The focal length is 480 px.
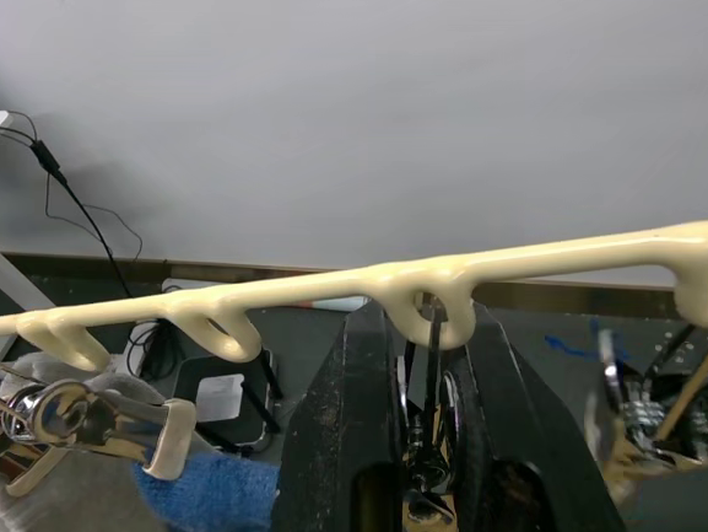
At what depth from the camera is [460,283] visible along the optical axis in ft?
0.24

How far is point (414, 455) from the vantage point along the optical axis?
7.7cm

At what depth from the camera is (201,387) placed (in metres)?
1.03

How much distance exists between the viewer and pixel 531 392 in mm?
68

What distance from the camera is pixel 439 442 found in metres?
0.08

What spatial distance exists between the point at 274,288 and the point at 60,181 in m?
0.96

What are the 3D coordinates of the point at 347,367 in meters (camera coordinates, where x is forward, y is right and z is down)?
(0.073, -0.001, 0.015)

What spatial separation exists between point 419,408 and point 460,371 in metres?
0.02

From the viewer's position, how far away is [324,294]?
0.261 ft

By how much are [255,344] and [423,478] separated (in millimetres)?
39

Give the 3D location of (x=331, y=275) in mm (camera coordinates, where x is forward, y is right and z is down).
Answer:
(79, -3, 1)

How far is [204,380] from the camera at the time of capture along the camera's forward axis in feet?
3.41

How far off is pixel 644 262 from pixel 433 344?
33 mm

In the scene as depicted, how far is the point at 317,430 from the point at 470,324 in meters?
0.03

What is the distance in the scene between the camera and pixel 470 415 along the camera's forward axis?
0.07m

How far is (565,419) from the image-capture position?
6.5cm

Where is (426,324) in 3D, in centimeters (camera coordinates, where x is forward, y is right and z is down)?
(7.7, 1.2, 0.9)
